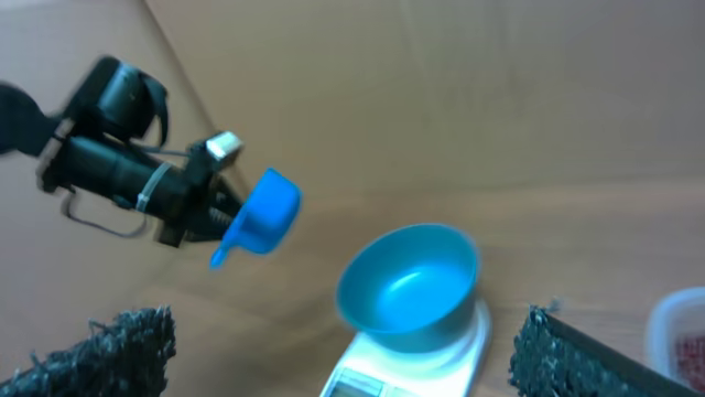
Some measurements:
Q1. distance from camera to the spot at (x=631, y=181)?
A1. 52.1 centimeters

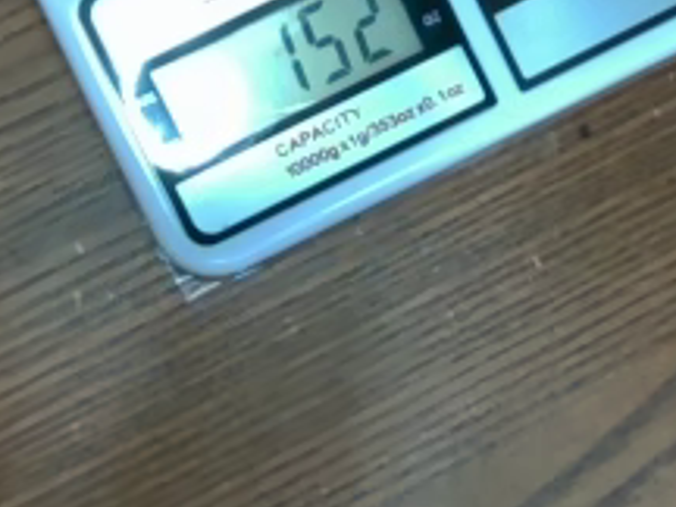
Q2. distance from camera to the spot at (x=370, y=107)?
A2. 20.5 centimeters

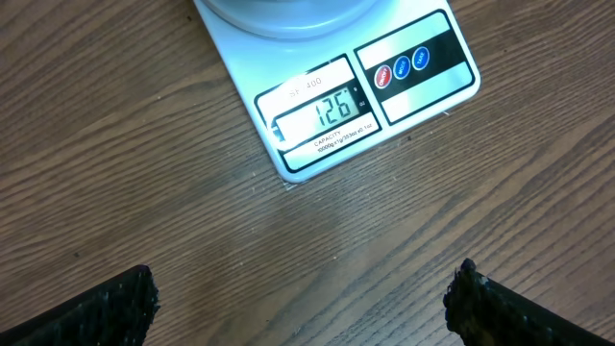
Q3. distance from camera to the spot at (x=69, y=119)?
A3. 21.8 centimeters

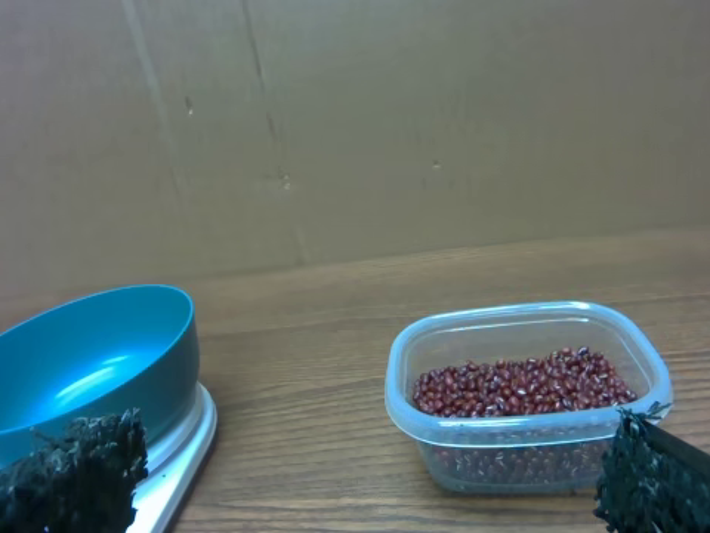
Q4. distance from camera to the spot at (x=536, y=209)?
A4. 58.7 centimeters

